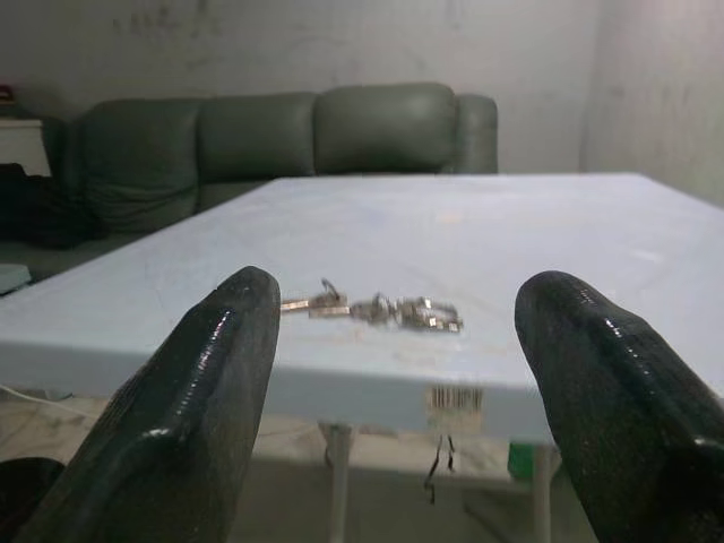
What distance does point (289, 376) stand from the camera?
297mm

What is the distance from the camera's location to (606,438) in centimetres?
6.8

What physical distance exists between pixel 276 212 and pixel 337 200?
4.69 inches

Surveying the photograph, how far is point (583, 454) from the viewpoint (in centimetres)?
7.5

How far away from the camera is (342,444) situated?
2.710 feet

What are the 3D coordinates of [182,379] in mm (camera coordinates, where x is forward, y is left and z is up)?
(61, 24, -15)

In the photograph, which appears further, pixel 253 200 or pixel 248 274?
pixel 253 200

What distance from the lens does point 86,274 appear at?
466mm

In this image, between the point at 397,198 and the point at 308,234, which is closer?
the point at 308,234

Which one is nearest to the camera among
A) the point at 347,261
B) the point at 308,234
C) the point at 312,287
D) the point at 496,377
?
the point at 496,377

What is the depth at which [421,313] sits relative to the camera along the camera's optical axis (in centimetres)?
34.8

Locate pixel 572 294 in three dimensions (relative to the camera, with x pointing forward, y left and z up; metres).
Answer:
(0.085, -0.039, -0.005)

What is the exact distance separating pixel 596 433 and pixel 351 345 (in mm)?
248

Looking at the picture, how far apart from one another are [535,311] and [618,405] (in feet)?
0.107

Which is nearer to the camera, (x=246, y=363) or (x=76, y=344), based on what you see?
(x=246, y=363)

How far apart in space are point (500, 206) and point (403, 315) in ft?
1.390

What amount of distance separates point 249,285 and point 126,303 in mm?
355

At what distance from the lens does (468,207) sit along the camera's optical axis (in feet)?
2.360

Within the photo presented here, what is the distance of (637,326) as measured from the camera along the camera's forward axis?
7.3 cm

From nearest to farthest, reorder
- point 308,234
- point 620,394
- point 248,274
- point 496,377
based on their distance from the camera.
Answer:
point 620,394 < point 248,274 < point 496,377 < point 308,234

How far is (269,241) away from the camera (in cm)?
57.3

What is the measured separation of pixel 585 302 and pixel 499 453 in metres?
1.234

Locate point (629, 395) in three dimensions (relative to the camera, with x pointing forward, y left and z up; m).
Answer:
(0.063, -0.037, -0.018)
